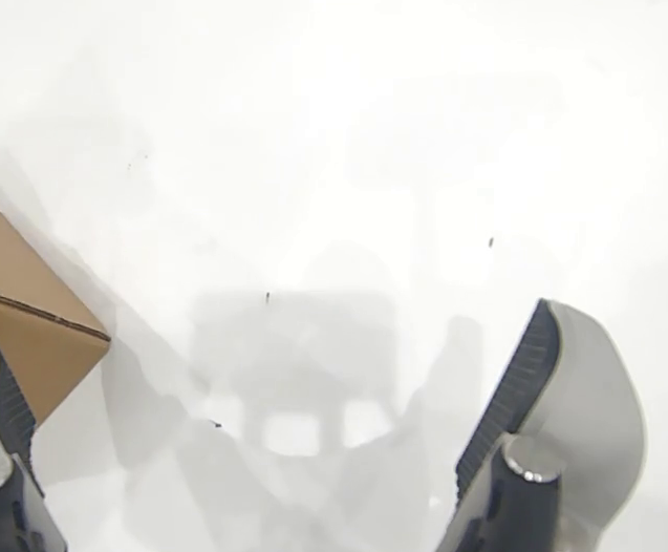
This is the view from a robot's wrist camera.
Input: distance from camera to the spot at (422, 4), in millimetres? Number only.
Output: 210
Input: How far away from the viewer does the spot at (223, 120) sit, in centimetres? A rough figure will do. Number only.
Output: 20
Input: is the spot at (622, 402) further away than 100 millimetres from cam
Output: Nope.
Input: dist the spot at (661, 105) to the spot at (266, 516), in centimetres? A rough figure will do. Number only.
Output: 19
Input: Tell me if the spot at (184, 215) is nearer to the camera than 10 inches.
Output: Yep.
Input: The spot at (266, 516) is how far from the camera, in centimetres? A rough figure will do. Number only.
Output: 16
